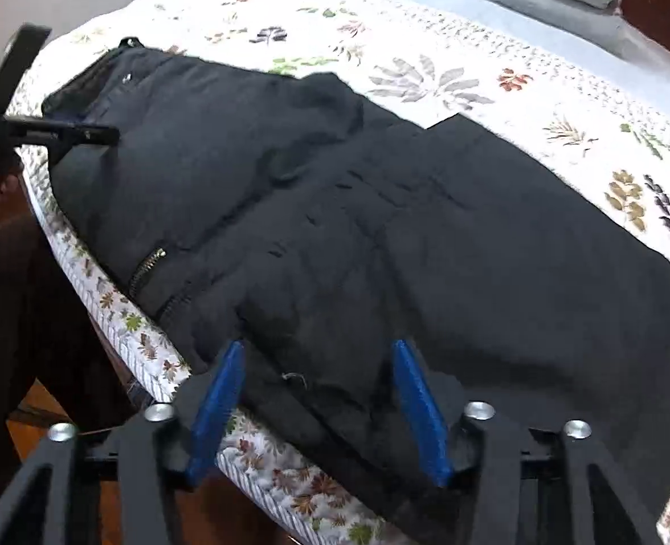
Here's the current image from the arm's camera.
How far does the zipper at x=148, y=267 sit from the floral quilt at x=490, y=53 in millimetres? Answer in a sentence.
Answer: That's roughly 576 millimeters.
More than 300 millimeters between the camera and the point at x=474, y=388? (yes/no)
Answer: no
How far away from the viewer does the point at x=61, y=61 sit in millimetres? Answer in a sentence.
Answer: The camera is 454 millimeters from the point at x=61, y=61.
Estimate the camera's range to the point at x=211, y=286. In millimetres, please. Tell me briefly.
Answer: 186 millimeters, roughly.
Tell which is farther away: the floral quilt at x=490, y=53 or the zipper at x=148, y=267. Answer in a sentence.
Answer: The more distant is the floral quilt.
